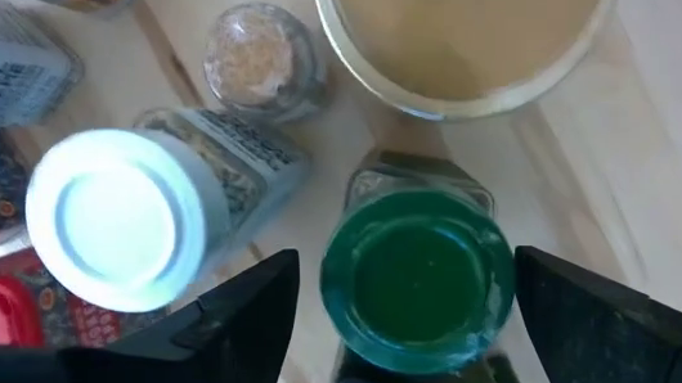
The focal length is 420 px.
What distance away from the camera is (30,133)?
0.21m

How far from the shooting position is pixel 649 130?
178 millimetres

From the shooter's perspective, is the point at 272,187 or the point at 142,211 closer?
the point at 142,211

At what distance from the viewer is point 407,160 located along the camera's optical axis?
185 mm

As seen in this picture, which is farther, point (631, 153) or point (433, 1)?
point (631, 153)

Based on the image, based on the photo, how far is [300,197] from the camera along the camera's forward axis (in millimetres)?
203

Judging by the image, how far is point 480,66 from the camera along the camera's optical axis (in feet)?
0.26

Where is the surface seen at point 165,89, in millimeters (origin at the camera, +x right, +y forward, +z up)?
(-83, 202, 49)

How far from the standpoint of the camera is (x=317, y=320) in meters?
0.21

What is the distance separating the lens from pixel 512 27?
79 mm

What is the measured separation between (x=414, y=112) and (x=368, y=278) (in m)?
0.04

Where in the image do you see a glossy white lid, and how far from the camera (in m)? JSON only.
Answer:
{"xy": [113, 219], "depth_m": 0.099}

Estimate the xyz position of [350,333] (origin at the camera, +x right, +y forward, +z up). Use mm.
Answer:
(2, 95, -33)

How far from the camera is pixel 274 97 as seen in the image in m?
0.14

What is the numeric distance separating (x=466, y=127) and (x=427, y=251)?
11.4cm

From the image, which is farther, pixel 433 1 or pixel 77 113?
pixel 77 113

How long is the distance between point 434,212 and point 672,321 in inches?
1.76

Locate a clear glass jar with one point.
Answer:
[416,266]
